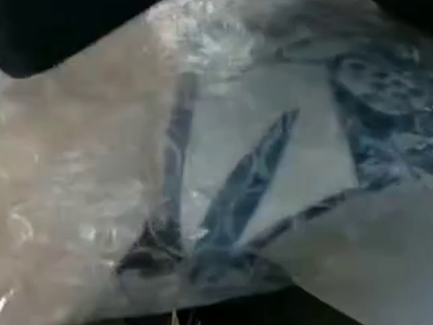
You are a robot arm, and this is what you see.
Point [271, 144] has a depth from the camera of 10.1cm.
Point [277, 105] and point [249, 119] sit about 0.8cm from each other.
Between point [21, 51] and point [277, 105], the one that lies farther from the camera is point [277, 105].
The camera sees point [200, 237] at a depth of 8.3cm.
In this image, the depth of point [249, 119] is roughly 9.8cm.
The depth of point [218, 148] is 9.4cm.
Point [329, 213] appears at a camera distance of 8.8cm.
